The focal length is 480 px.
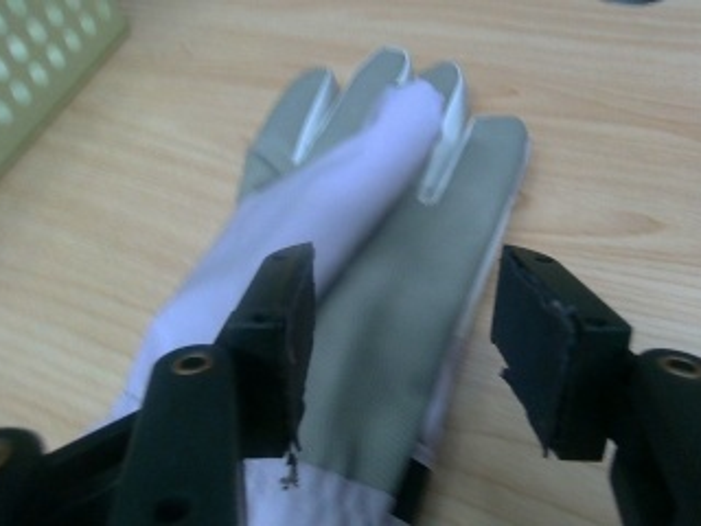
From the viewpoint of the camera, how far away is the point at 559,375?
0.241 feet

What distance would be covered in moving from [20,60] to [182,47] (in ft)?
0.279

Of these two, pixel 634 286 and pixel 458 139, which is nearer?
pixel 634 286

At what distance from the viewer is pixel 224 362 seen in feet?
0.229

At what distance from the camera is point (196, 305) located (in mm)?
147

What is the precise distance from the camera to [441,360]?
0.484ft

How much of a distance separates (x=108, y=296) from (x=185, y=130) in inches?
3.86

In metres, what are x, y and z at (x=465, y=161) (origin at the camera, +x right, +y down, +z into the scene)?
(0.045, -0.040, 0.186)

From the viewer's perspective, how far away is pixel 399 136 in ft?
0.491

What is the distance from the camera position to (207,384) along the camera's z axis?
6.5 centimetres

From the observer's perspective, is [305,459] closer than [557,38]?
Yes

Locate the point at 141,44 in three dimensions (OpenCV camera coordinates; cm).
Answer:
(-13.1, -13.7, 29.8)

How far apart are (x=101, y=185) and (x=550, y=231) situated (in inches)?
8.38

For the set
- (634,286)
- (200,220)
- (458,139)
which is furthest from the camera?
(200,220)

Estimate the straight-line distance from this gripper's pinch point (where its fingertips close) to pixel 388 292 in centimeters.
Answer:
4.1

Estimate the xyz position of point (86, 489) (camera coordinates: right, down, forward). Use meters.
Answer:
(-0.034, 0.029, 0.061)

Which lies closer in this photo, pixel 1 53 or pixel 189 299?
pixel 189 299

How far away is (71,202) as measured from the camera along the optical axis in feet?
0.779

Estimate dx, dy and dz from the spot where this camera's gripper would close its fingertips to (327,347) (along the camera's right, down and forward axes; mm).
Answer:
(-18, 19, 32)

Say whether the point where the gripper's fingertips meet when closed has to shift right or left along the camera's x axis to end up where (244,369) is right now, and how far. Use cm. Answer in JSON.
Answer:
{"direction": "left", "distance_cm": 2.7}

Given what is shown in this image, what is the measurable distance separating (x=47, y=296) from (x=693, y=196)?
0.275 m

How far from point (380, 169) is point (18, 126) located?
0.718 ft

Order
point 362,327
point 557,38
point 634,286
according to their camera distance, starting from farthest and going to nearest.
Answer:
point 557,38, point 634,286, point 362,327

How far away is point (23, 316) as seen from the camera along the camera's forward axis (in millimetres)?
206

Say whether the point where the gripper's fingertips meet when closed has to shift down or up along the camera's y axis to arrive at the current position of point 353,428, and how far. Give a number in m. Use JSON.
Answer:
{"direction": "down", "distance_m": 0.040}

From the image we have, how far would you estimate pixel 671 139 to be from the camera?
20.2cm
